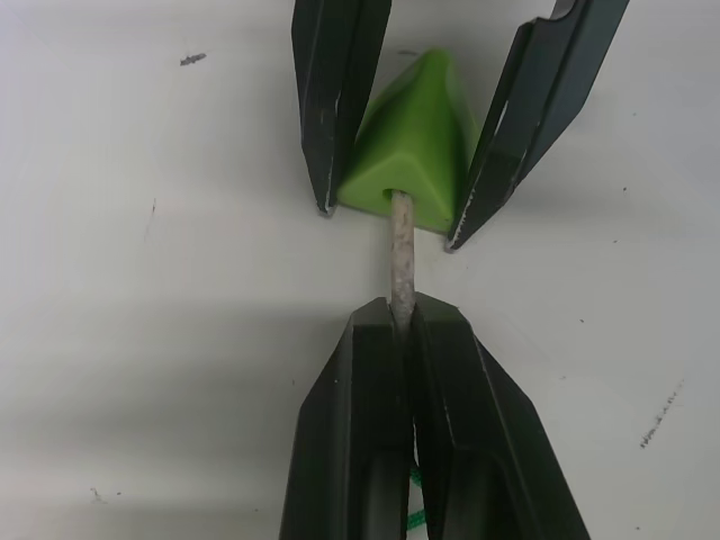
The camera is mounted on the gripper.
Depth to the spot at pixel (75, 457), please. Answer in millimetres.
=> 93
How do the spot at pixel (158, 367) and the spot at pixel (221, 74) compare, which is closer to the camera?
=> spot at pixel (158, 367)
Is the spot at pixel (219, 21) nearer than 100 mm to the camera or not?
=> No
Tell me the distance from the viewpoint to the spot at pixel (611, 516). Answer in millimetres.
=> 91
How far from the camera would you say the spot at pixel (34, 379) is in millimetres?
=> 97
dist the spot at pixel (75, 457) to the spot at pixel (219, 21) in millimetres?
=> 119
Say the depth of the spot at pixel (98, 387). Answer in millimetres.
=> 97
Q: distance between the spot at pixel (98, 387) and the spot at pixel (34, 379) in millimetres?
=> 15
